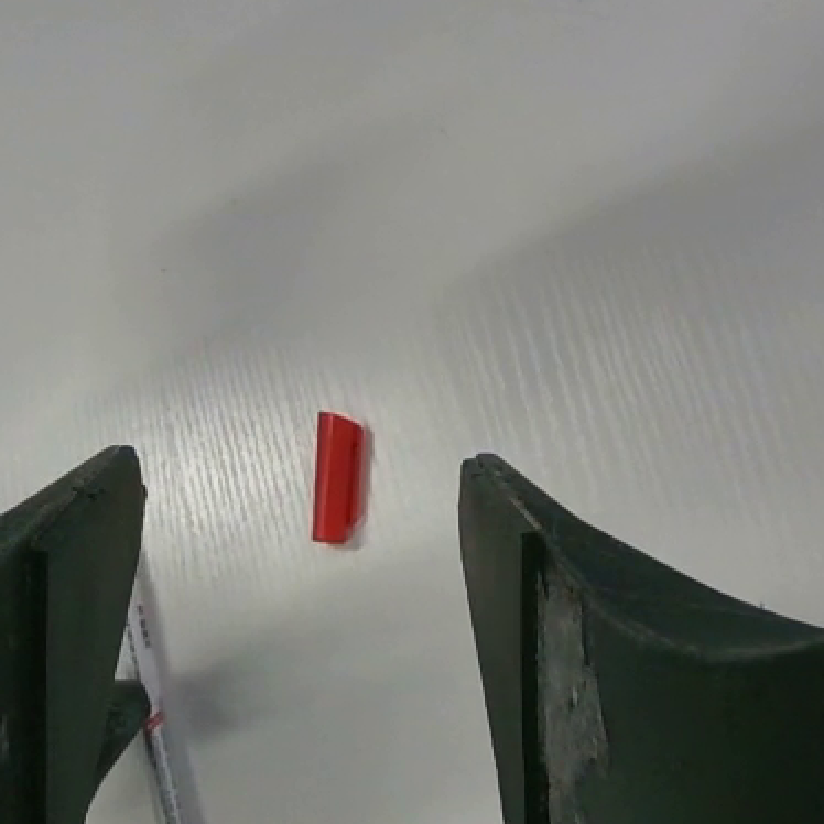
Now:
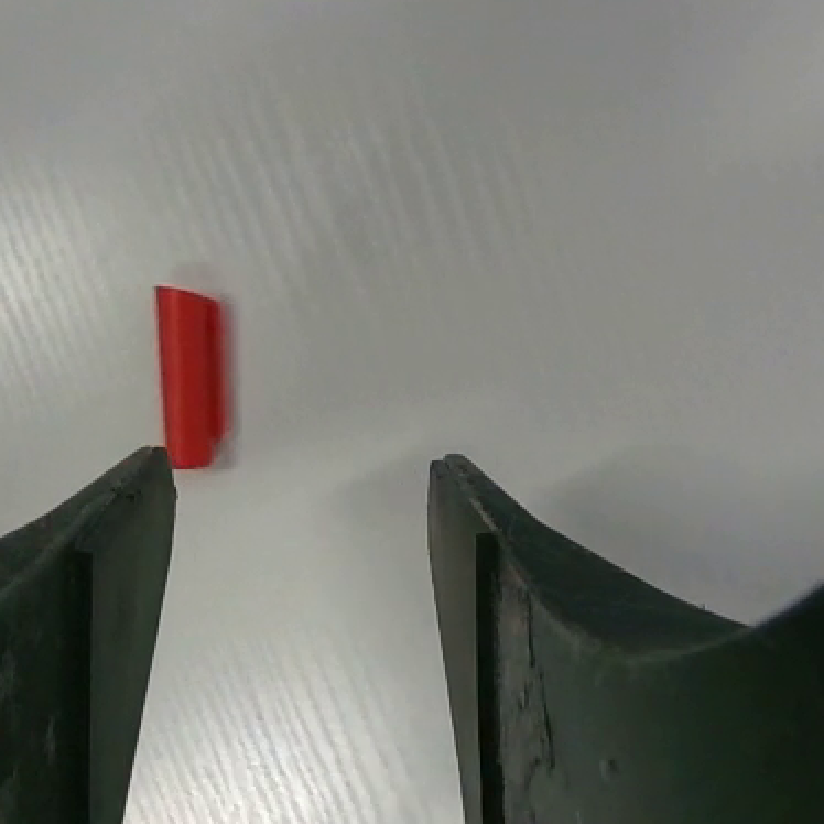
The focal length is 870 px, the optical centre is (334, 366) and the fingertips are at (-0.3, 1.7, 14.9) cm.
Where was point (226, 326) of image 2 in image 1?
[366, 444]
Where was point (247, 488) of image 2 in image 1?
[367, 561]
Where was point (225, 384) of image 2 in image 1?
[361, 486]
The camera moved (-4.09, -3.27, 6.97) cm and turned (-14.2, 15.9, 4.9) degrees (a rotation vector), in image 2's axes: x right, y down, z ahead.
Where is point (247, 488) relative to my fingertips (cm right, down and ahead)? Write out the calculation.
In image 1: (367, 561)
Lens distortion: small
With the camera's turn undone = (367, 561) rotated by (14.2, -15.9, -4.9) degrees = (130, 350)
Disparity in y = 350 - 488 = -138 px
Pixels from centre = 350 - 366 = -16 px
Depth = (focal length × move down - pixels from centre × move ahead) / disparity = (870 × (-3.27) - (-16) × 6.97) / (-138) = (-2844.9 - (-111.52)) / (-138) = -2733.38 / (-138) = 19.8 cm
Right of the camera = (x - centre x) × depth / focal length = (247 - 334) × 19.8 / 870 = -2.0 cm
Down from the camera = (y - centre y) × depth / focal length = (488 - 366) × 19.8 / 870 = 2.8 cm
From the fingertips = (right, down, depth) - fingertips = (-2.0, 2.8, 19.8) - (-0.3, 1.7, 14.9) = (-1.7, 1.1, 4.9) cm
If I closed now, would that point be between the fingertips? no
